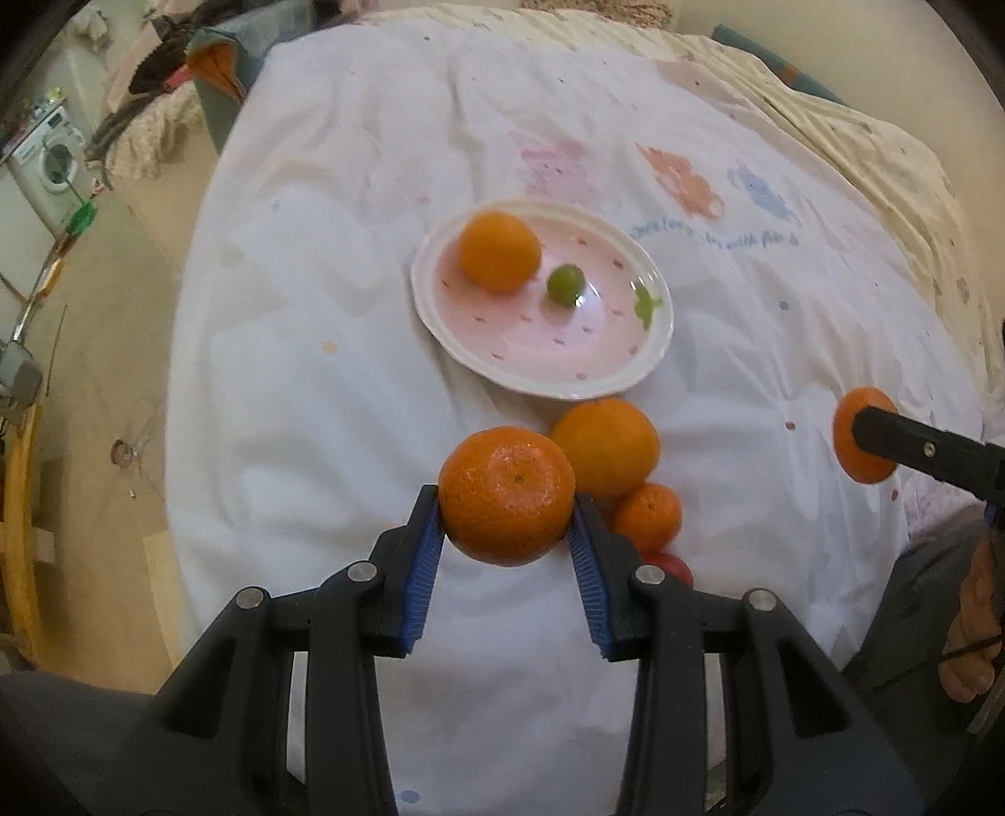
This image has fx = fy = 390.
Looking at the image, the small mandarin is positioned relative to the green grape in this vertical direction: down.
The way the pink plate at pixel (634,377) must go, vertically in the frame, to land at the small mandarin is down.
